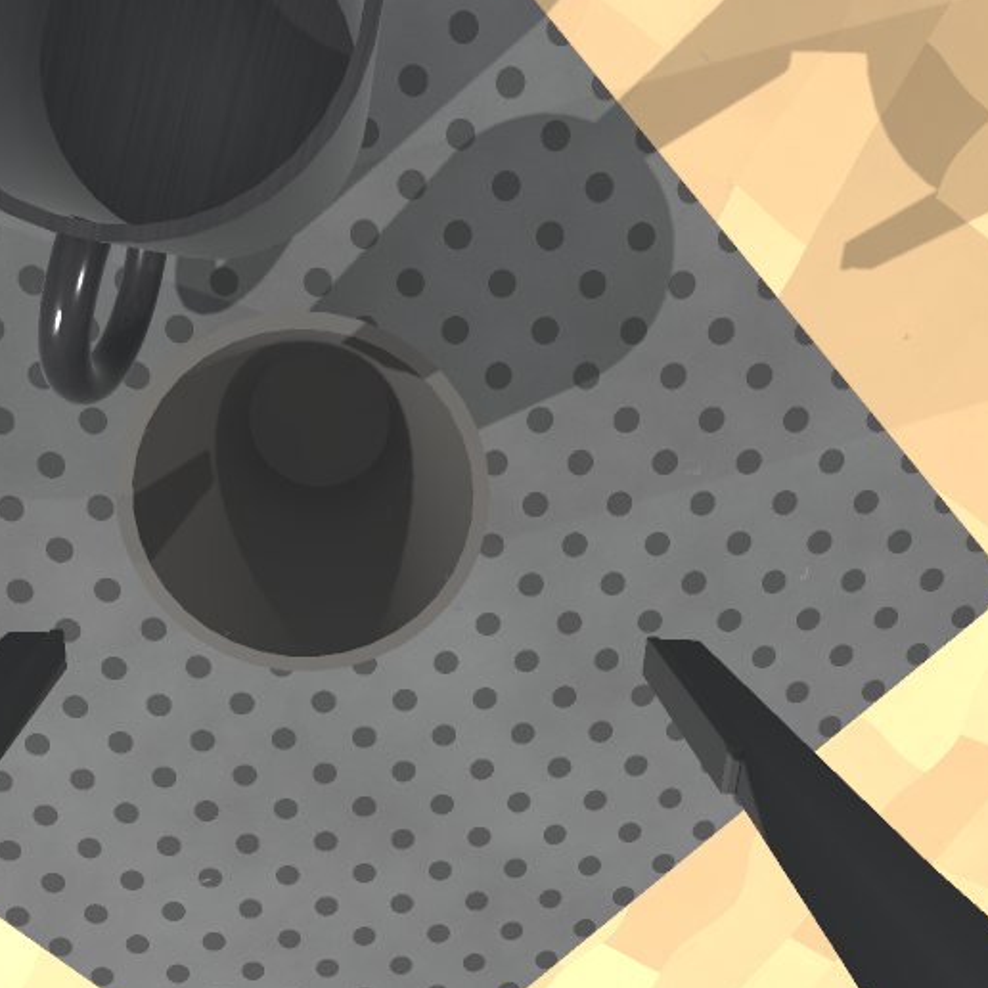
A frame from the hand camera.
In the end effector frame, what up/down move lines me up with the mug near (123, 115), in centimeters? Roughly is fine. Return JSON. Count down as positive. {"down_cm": -9}
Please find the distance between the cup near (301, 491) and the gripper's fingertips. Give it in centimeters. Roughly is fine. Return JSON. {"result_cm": 12}
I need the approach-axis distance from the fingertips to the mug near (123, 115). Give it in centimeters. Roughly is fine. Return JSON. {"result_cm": 13}
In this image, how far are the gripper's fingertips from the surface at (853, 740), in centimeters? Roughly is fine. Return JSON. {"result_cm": 24}
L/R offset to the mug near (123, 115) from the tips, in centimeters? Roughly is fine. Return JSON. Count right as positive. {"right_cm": -6}
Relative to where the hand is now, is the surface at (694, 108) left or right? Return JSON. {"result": "right"}
